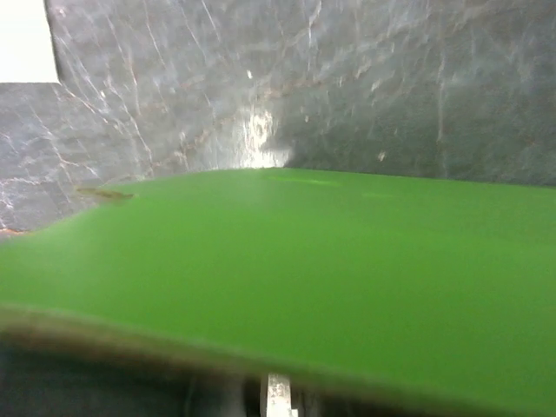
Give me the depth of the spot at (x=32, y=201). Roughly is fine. The camera is 7 in from the spot at (x=32, y=201).
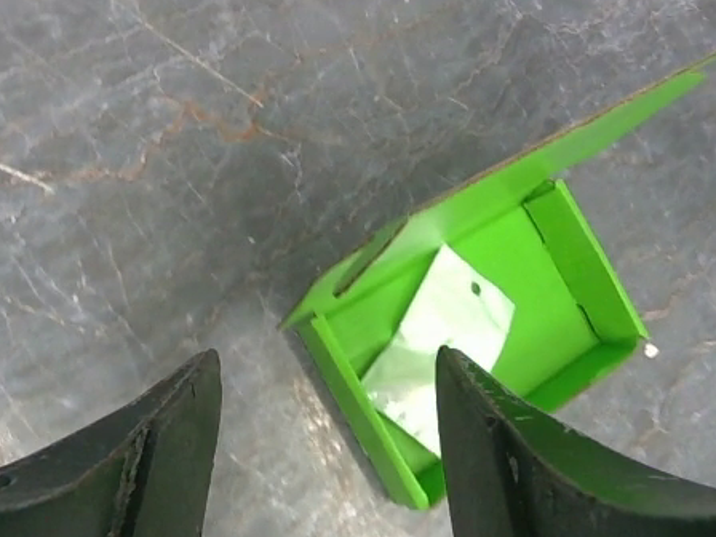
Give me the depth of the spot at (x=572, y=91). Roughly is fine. The camera is 12 in from the spot at (x=572, y=91).
